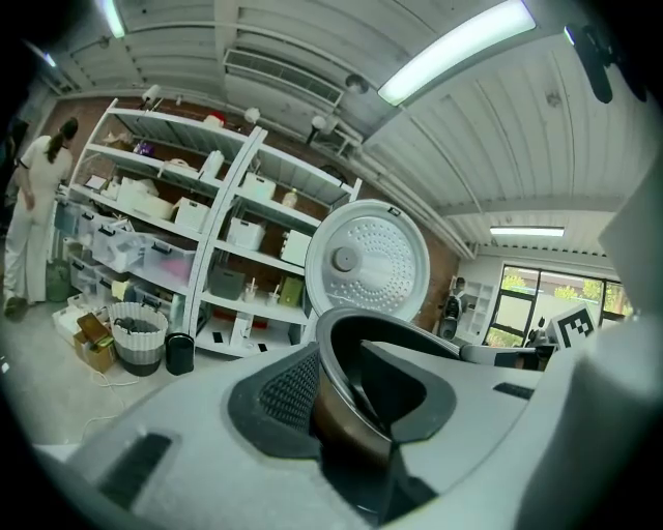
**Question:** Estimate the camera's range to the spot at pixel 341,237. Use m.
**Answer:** 0.27m

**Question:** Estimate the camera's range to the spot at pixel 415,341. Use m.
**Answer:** 0.18m

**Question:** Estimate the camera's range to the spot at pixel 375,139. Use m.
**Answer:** 1.51m

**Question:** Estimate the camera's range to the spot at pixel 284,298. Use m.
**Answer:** 1.45m

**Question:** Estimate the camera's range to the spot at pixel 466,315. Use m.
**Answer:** 2.98m

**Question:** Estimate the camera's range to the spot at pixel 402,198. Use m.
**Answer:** 2.19m

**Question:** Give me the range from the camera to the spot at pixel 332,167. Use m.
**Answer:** 1.26m

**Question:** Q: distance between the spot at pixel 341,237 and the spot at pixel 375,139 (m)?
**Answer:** 1.94m

